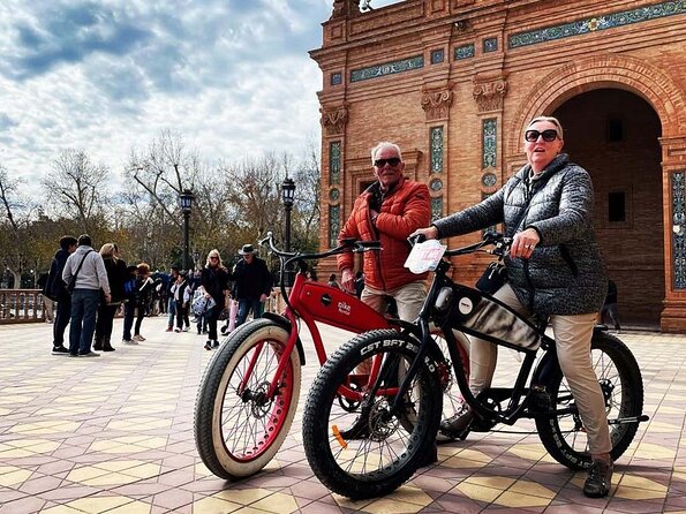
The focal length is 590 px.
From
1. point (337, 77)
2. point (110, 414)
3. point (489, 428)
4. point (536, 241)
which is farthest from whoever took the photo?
point (337, 77)

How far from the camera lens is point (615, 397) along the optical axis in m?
3.50

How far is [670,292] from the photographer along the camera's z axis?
1484 centimetres

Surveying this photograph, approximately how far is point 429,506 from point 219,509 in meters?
0.91

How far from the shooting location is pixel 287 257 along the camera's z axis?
316 centimetres

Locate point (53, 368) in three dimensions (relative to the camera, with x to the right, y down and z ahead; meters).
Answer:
(-3.52, 1.35, 7.10)

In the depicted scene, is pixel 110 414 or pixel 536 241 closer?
pixel 536 241

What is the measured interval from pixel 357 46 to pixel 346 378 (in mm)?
18804

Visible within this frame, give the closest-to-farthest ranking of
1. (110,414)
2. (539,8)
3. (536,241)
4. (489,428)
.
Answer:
(536,241) < (489,428) < (110,414) < (539,8)

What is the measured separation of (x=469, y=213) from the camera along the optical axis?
3405 millimetres

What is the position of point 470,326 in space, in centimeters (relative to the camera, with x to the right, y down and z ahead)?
(65, 35, 301)

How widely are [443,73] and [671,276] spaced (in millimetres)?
8670

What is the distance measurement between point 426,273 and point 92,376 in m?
4.80

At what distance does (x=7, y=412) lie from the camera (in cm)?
445

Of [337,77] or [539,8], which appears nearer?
[539,8]

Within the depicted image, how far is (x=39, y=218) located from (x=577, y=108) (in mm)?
37128

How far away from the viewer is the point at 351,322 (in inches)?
126

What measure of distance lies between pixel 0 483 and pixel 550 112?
17.1 metres

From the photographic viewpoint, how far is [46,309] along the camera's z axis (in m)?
17.0

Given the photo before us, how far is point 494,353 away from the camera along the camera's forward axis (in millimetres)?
3228

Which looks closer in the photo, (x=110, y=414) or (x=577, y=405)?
(x=577, y=405)

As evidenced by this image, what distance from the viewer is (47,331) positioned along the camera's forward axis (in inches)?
549

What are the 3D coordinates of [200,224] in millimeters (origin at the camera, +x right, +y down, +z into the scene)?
(-9323, -2143, 38245)
